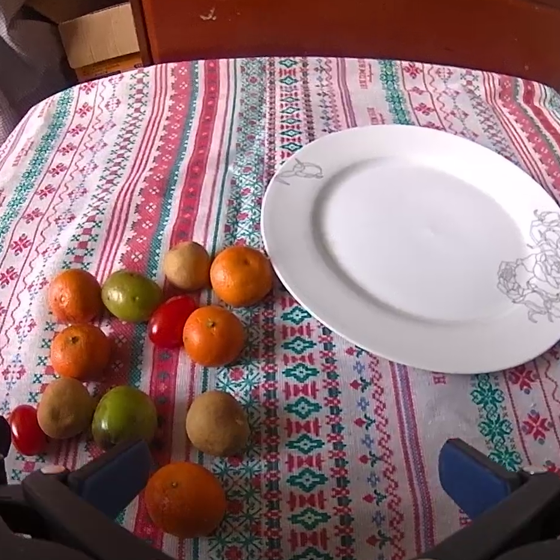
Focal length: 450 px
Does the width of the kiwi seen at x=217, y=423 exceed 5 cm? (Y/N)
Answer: N
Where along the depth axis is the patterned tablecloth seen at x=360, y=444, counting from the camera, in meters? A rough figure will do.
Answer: 0.20 m.
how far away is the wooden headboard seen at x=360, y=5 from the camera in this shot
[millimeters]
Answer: Its depth is about 318 mm.
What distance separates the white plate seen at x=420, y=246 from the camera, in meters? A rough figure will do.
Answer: The depth is 0.26 m.
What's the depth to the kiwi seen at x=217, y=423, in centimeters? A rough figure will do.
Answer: The depth is 18 cm.
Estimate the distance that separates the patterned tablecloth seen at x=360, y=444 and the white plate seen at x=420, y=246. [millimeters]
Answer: approx 128 mm
